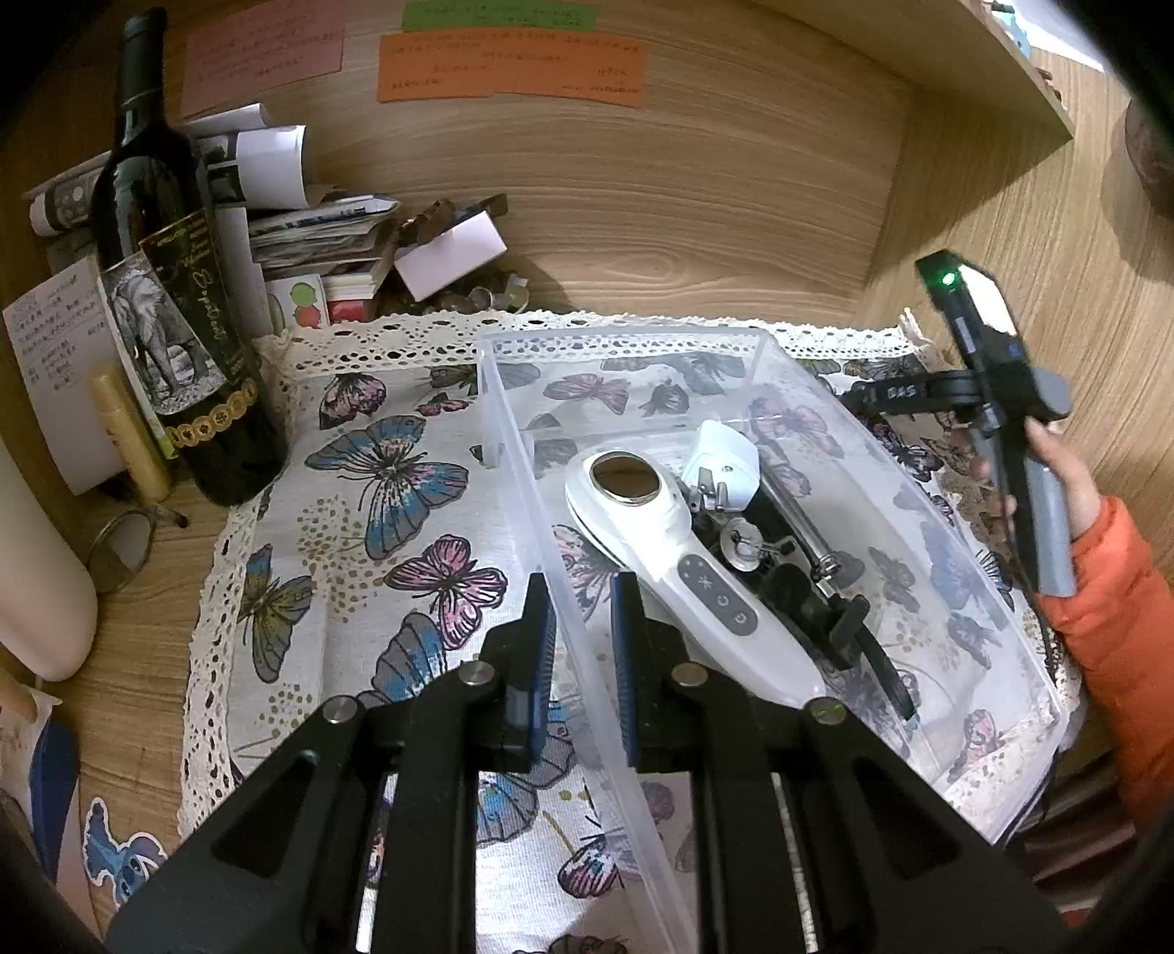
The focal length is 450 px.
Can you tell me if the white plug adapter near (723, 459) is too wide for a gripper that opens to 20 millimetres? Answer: yes
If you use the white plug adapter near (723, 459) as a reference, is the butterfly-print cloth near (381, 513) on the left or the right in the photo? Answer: left
